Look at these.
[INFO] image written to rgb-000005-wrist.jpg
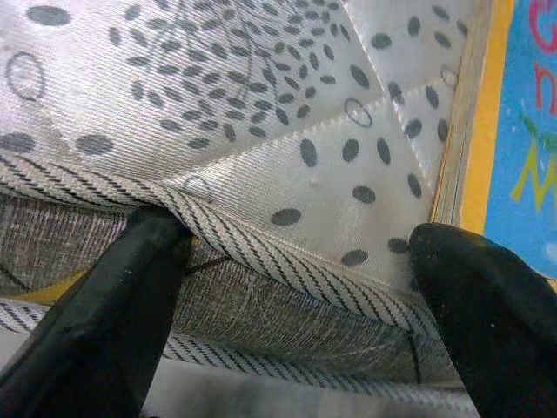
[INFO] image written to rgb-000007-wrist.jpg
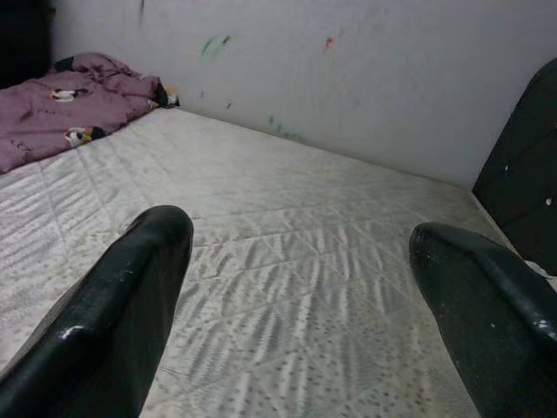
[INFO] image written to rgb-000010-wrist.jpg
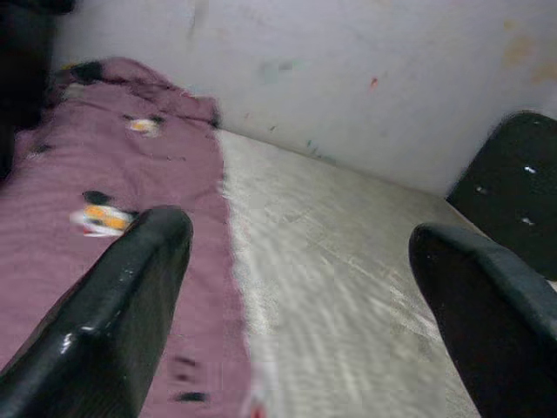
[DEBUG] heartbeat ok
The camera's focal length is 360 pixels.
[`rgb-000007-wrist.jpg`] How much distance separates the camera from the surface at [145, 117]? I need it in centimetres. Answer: 129.9
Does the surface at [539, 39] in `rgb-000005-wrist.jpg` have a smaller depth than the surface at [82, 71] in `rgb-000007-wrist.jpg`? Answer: Yes
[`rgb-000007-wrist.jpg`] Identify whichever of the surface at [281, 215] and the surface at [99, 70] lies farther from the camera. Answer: surface at [99, 70]
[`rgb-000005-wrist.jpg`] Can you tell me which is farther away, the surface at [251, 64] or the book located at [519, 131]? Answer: book located at [519, 131]
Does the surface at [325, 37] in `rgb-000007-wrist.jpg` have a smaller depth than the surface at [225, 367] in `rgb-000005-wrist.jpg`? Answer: No
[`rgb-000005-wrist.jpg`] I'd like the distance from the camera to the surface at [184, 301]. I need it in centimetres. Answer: 9.6
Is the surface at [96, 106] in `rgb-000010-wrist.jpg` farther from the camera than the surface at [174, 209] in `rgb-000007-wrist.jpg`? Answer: Yes
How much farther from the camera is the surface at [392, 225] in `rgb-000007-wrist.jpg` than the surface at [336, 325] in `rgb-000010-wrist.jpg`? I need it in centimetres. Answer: 30.3
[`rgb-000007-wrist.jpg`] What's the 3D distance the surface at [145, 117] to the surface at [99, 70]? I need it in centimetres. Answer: 32.6
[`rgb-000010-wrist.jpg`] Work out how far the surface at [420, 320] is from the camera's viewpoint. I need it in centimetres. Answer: 81.7
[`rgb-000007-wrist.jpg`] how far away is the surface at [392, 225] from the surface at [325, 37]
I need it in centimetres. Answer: 74.6
